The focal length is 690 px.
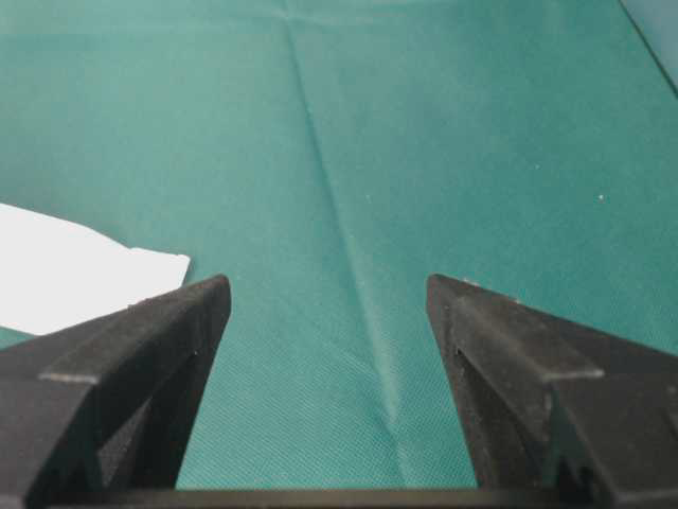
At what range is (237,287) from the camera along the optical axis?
0.285m

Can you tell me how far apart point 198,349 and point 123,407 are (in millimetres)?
39

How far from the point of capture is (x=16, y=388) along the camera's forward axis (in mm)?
84

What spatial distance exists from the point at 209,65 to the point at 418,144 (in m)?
0.115

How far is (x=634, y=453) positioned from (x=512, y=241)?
0.823 ft

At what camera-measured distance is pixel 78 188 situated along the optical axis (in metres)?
0.304

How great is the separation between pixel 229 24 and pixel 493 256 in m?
0.190

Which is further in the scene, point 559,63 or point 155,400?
point 559,63

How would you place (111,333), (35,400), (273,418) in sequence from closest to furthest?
(35,400) < (111,333) < (273,418)

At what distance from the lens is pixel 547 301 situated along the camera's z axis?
30.6cm

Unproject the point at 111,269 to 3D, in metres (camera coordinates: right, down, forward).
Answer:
(-0.093, 0.002, 0.287)

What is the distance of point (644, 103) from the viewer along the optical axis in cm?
38.4

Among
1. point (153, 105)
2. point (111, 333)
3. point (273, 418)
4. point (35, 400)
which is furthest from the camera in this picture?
point (153, 105)

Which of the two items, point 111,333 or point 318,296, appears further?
point 318,296

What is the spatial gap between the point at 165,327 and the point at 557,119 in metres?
0.309

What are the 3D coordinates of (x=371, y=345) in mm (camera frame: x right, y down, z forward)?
(15, 33, 283)

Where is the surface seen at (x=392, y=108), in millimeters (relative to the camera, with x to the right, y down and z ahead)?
(30, -81, 357)

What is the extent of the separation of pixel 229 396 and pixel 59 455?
187mm

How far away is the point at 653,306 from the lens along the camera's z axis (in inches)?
12.35

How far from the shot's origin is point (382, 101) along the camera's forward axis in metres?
0.359

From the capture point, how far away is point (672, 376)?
87 mm

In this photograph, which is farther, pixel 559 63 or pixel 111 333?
pixel 559 63

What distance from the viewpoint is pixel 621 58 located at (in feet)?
1.318
